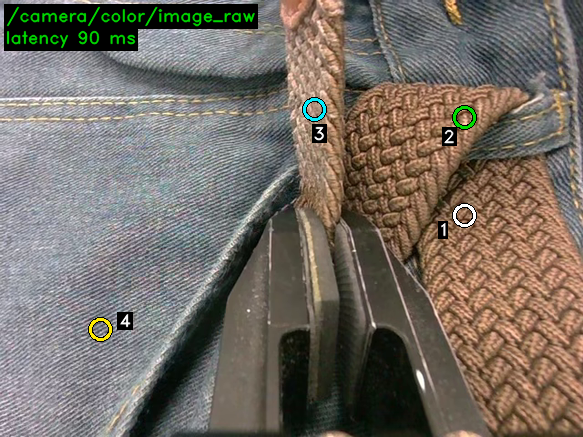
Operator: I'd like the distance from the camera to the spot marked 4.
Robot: 8.6 cm
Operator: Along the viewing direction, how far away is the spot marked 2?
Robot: 8.0 cm
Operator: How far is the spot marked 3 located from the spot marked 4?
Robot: 7.1 cm
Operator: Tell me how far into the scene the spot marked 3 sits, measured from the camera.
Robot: 7.2 cm
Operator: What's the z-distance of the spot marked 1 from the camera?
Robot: 8.7 cm
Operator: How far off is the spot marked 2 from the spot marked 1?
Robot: 2.3 cm
